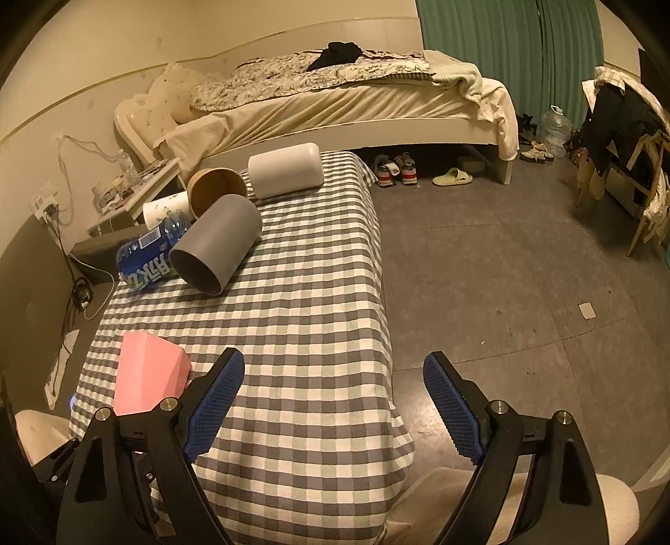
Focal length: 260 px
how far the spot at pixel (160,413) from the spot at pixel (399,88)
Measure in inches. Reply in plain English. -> A straight line from the spot at pixel (160,413) to the spot at pixel (399,88) would be 50.7 inches long.
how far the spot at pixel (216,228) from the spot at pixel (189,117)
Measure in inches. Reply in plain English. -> A straight line from the spot at pixel (216,228) to the spot at pixel (189,117) would be 63.0 inches long.
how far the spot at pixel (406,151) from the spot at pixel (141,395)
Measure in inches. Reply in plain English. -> A straight line from the spot at pixel (406,151) to the spot at pixel (141,395) would be 60.4 inches long.
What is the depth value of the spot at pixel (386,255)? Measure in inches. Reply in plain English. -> The camera depth at the spot at pixel (386,255) is 38.7 inches.
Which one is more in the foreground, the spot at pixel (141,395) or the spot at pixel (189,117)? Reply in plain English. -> Between the spot at pixel (189,117) and the spot at pixel (141,395), the nearer to the camera turns out to be the spot at pixel (141,395).
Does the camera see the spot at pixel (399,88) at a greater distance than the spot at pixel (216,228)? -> Yep.
